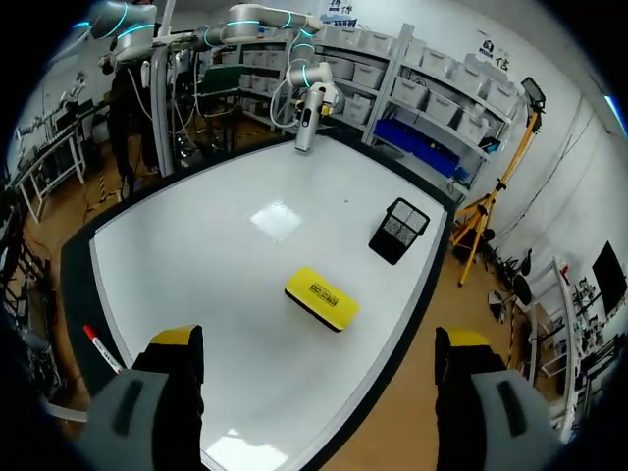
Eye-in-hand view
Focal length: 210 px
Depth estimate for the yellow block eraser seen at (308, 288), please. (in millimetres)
296
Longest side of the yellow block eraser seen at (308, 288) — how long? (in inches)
4.1
